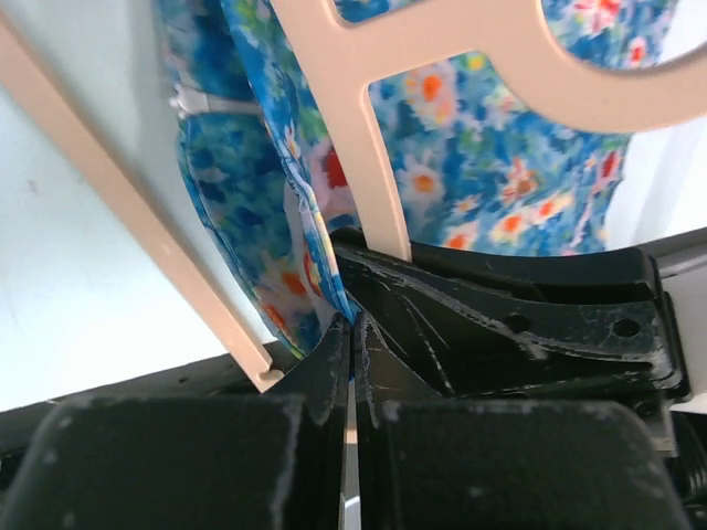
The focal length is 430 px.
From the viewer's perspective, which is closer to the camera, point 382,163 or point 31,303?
point 382,163

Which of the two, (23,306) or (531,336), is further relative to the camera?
(23,306)

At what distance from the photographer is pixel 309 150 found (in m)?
0.185

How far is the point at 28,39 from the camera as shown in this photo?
146mm

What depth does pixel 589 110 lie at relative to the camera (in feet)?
0.374

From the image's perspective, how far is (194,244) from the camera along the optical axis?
20.5cm

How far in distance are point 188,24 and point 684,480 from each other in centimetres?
25.8

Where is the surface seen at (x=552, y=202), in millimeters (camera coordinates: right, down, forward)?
(142, -45, 313)

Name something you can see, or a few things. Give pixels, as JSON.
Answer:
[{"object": "hanger", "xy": [375, 188]}]

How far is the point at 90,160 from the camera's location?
0.162 meters

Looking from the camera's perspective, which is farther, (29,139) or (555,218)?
(555,218)

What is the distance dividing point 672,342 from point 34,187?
236 mm

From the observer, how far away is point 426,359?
0.174m

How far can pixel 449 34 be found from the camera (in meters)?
0.115

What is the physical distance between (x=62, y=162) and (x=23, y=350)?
0.085 metres

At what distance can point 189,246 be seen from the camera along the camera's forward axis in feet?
0.663

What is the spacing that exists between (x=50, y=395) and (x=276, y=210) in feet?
0.451

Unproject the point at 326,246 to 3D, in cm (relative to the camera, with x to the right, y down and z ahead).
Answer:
(-1.0, -0.6, 14.3)
